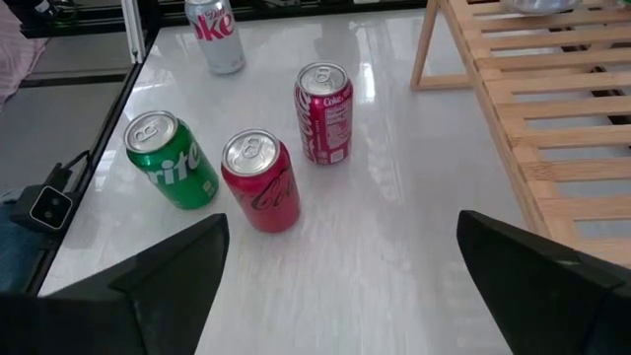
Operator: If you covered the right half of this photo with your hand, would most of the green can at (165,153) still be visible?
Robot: yes
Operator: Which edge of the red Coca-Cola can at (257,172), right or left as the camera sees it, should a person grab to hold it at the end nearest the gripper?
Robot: right
